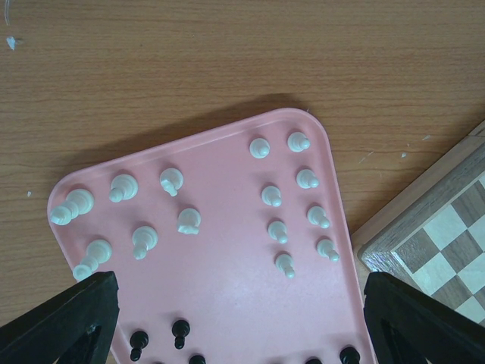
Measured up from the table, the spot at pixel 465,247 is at 1.0in.
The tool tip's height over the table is 6.0in.
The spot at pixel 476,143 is 0.7in above the table.
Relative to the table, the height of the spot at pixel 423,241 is 1.0in.
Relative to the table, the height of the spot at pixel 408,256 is 1.0in.
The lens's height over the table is 9.3in.
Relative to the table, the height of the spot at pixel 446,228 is 1.0in.
